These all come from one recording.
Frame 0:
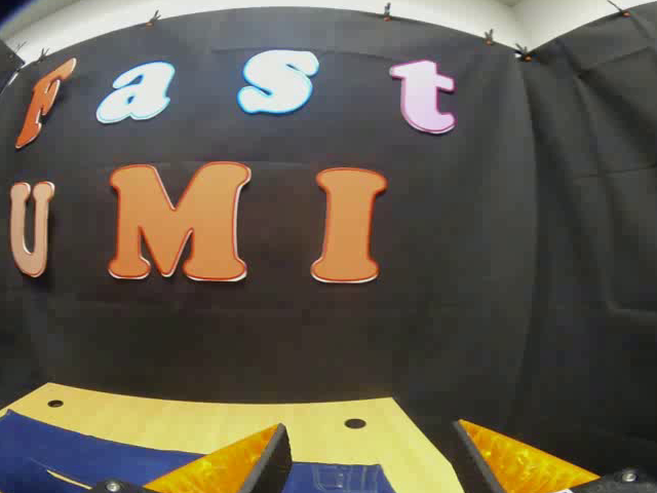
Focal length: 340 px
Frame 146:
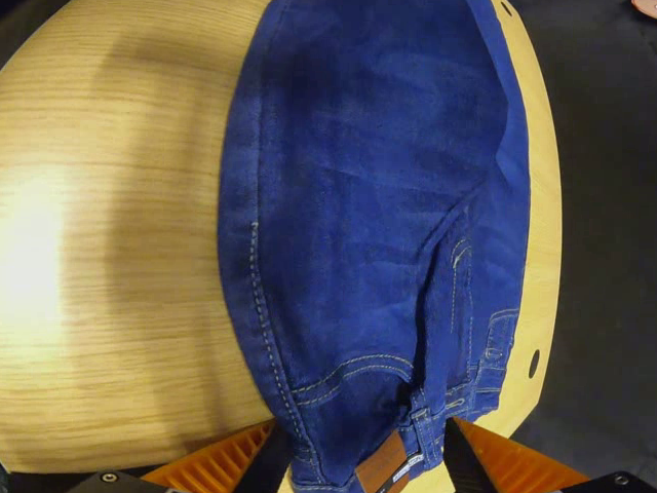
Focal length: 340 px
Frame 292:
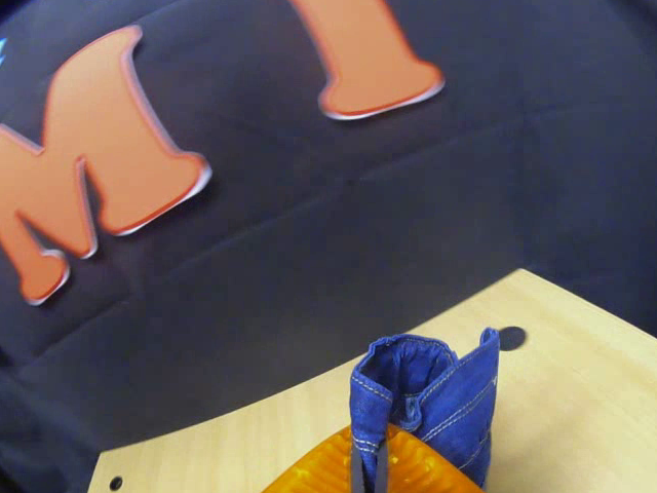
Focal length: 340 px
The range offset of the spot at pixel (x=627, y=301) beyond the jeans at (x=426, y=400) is 15.3 in.
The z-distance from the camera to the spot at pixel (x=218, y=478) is 13.8 in.
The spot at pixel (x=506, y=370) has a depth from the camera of 13.0 in.
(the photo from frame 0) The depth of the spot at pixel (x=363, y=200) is 30.1 in.
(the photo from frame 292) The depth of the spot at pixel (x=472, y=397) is 4.5 in.
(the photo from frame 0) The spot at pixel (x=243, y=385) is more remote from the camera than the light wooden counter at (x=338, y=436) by 6.0 in.
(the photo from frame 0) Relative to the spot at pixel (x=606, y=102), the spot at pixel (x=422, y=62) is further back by 9.7 in.
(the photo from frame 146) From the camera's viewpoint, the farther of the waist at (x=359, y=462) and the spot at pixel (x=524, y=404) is the spot at pixel (x=524, y=404).
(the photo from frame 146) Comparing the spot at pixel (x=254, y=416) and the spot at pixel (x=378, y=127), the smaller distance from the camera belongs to the spot at pixel (x=254, y=416).
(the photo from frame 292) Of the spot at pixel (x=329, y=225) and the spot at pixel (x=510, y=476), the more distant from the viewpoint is the spot at pixel (x=329, y=225).
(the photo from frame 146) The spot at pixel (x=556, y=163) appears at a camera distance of 20.0 in.
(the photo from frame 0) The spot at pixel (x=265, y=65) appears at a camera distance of 28.9 in.
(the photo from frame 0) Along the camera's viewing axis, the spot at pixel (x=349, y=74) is 30.1 in out.
